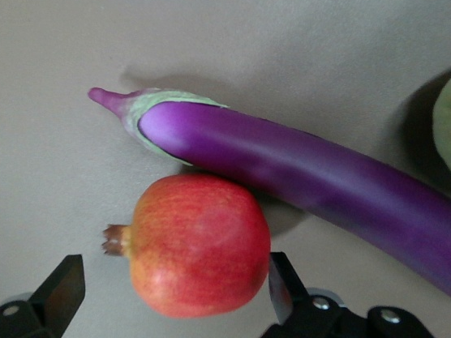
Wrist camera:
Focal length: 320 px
3D distance between the round pomegranate at pixel x=197, y=245 and the purple eggplant at pixel x=301, y=172: 2.3 inches.
width of the round pomegranate at pixel x=197, y=245: 2.8 inches.
the round pomegranate at pixel x=197, y=245 depth from viewpoint: 5.4 inches.
